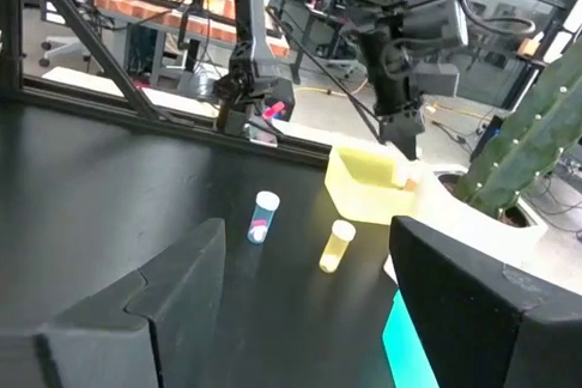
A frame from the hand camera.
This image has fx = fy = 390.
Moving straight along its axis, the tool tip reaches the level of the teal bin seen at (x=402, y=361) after 6.7 in.
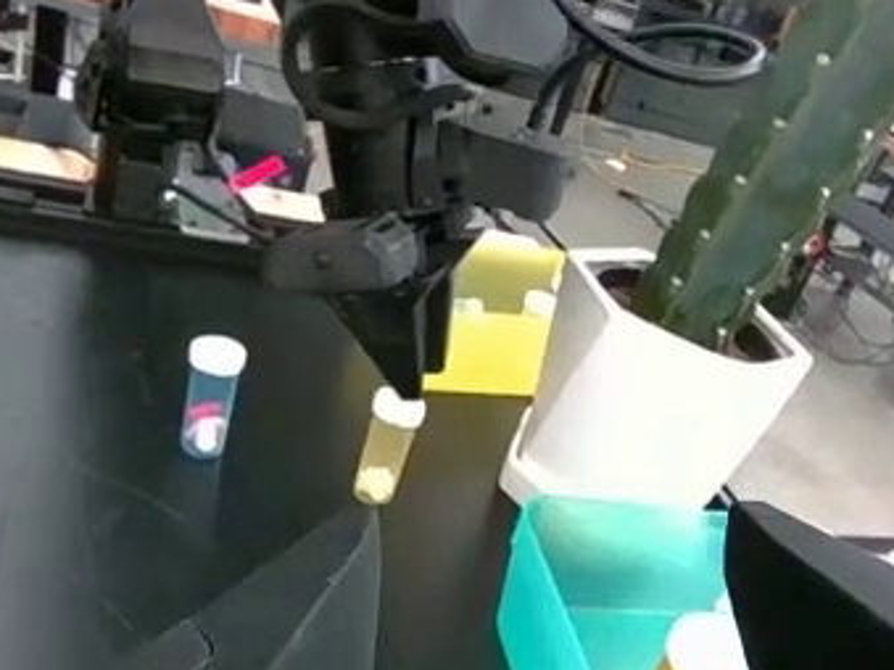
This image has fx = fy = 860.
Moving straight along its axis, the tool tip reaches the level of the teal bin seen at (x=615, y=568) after 10.9 in.
